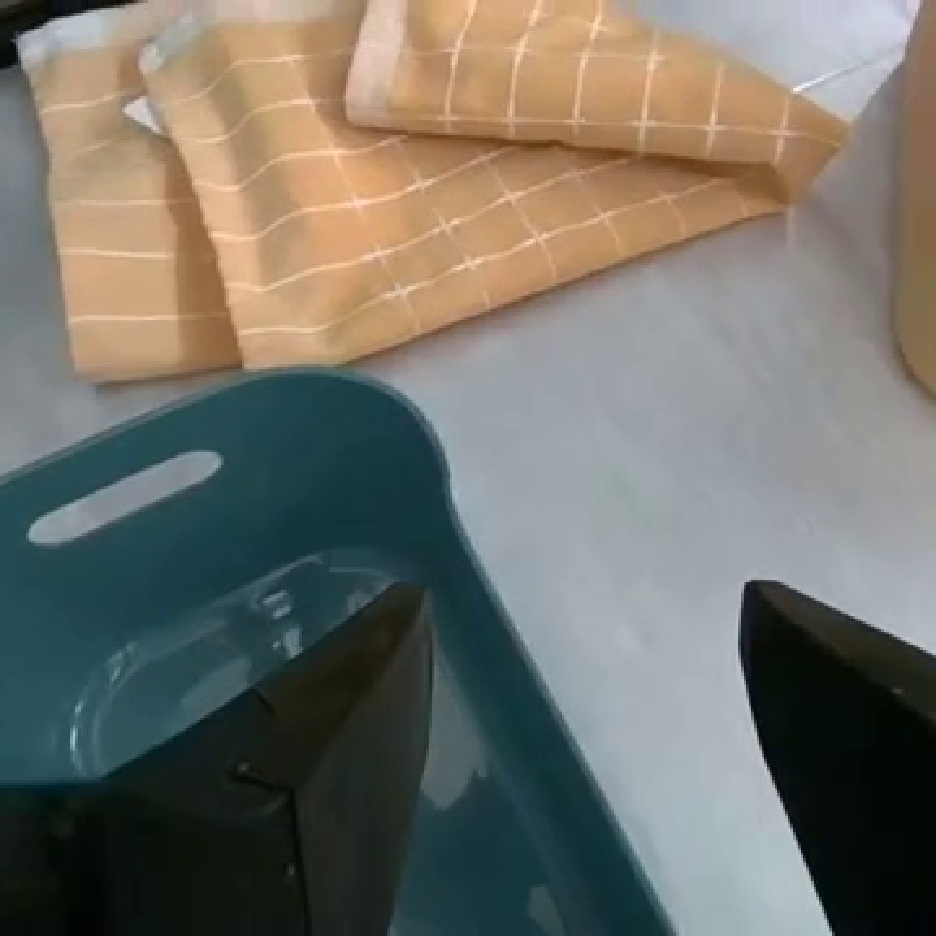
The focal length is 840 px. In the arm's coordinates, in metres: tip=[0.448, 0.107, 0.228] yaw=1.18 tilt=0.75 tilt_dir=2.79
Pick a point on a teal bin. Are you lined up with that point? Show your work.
Teal bin: at (19, 640)
Going straight down, the gripper lands at: (562, 747)
Error right in the image ≈ -0.183 m
Error up in the image ≈ 0.027 m
Image right, in the arm's axes = (cos(yaw), sin(yaw)) = (cos(1.18), sin(1.18)) = (0.381, 0.925)
Image up, in the arm's axes = (-sin(yaw), cos(yaw)) = (-0.925, 0.381)
Move = error right × image right + error up × image up = -0.183 × (0.381, 0.925) + 0.027 × (-0.925, 0.381) = (-0.095, -0.159) m
Target = tip + move = (0.448, 0.107) + (-0.095, -0.159) = (0.353, -0.052) m
Distance to move = √((-0.095)² + (-0.159)²) = 0.185 m
Lined up (within 0.02 m)? 0.185 ≥ 0.02, so no
